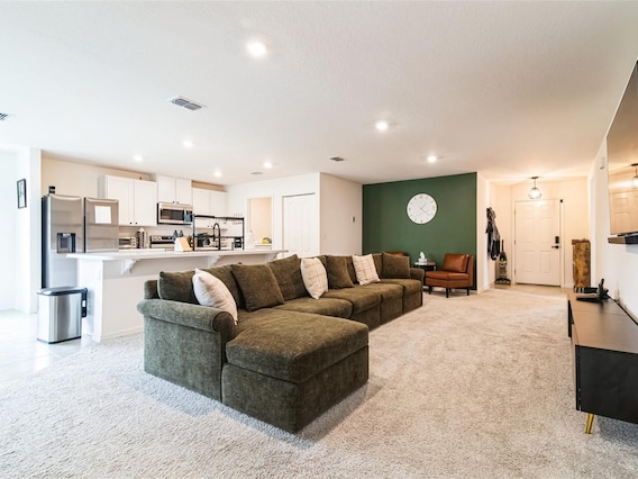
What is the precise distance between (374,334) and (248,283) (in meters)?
1.65

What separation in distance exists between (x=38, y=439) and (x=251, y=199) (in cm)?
678

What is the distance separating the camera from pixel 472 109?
3.35 metres

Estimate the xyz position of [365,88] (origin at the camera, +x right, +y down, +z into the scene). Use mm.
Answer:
(420, -1343, 2928)

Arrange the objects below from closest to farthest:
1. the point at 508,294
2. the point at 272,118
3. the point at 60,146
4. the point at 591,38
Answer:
1. the point at 591,38
2. the point at 272,118
3. the point at 60,146
4. the point at 508,294

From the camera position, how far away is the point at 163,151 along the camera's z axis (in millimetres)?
5277

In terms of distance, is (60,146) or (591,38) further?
(60,146)

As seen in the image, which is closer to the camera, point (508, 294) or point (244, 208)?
point (508, 294)

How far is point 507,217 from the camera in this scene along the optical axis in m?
8.16

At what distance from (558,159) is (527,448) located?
17.0 ft

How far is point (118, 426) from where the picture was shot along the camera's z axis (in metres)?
2.06

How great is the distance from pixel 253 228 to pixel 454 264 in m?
4.98

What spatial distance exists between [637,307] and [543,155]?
11.6 ft

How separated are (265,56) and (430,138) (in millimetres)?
2708

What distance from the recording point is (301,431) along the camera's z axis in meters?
1.95

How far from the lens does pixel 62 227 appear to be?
209 inches

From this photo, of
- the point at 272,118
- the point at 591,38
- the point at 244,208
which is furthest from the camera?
the point at 244,208

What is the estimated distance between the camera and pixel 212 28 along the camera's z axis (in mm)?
2141

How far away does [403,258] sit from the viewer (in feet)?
18.0

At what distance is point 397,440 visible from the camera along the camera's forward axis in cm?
185

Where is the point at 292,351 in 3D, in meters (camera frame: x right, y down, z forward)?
(-0.15, 0.66, 1.96)

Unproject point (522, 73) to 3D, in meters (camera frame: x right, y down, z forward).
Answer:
(1.65, -1.34, 2.60)

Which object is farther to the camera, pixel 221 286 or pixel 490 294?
pixel 490 294
